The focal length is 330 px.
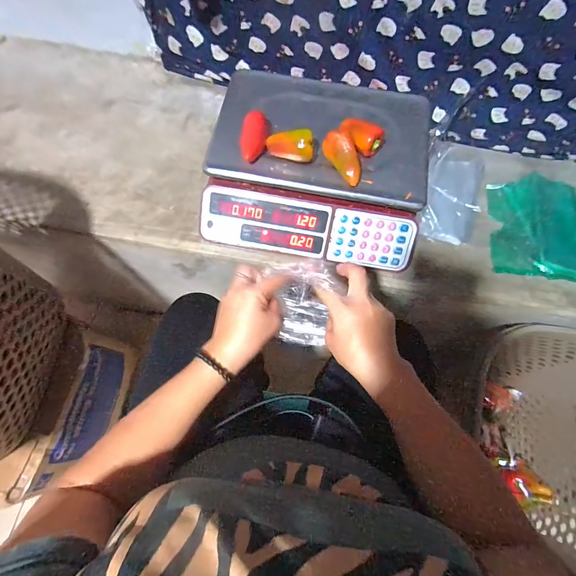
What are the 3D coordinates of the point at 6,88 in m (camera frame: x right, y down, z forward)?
(-0.559, -0.395, 0.666)

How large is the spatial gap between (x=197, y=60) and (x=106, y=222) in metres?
0.378

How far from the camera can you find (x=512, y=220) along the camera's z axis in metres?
0.606

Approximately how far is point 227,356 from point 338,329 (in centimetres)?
12.2

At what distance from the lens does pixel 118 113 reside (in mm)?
655

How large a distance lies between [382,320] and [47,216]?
1.967 feet

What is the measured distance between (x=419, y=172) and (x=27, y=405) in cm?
77.2

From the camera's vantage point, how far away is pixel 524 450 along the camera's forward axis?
801 millimetres

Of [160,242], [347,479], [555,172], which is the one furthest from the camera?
[555,172]

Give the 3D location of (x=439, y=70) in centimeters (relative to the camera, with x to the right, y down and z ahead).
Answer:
(28.2, -40.3, 63.5)

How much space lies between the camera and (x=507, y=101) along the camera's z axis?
2.203 feet

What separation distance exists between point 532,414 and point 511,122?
26.19 inches

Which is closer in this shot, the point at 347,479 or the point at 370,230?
the point at 347,479

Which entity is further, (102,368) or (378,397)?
(102,368)

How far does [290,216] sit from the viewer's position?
0.535 metres

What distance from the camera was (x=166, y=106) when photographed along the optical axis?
684 mm

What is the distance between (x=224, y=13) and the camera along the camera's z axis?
59.8 centimetres

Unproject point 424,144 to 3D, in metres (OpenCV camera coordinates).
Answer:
(0.227, -0.237, 0.560)

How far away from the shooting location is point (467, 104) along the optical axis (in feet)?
2.195

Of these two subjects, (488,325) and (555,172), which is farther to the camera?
(555,172)

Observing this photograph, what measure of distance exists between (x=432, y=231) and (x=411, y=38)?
1.098 ft

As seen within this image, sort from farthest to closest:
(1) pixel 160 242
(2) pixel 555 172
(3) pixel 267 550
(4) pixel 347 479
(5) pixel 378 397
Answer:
(2) pixel 555 172 → (1) pixel 160 242 → (5) pixel 378 397 → (4) pixel 347 479 → (3) pixel 267 550

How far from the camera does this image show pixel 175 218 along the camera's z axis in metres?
0.600
